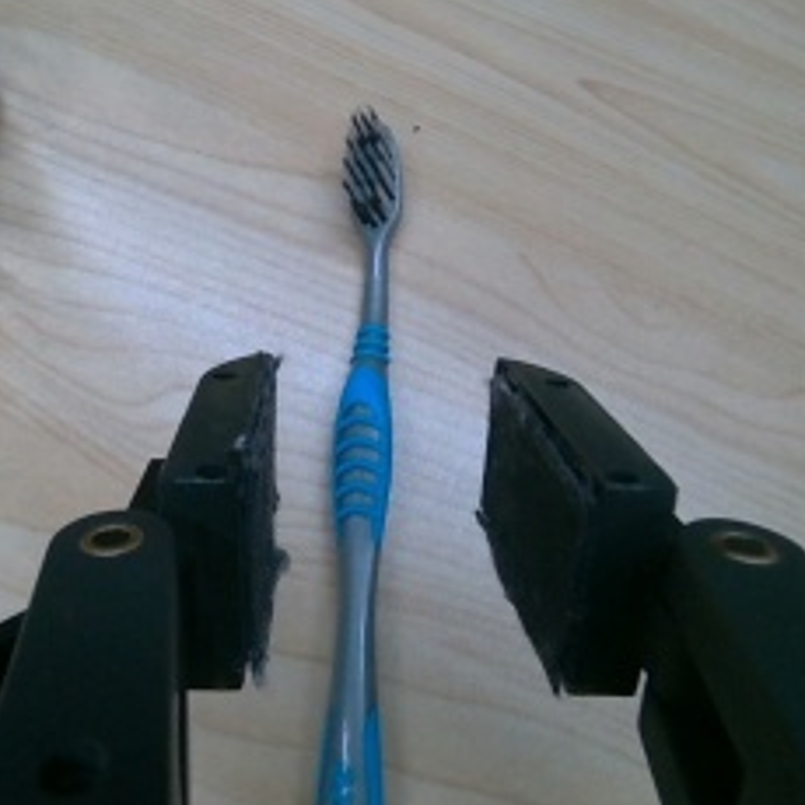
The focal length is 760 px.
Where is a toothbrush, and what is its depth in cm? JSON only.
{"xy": [351, 778], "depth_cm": 14.1}
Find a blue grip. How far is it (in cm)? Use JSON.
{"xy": [365, 432], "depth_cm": 16.1}
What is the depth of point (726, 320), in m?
0.191
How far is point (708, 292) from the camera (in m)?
0.193
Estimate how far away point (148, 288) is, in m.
0.182
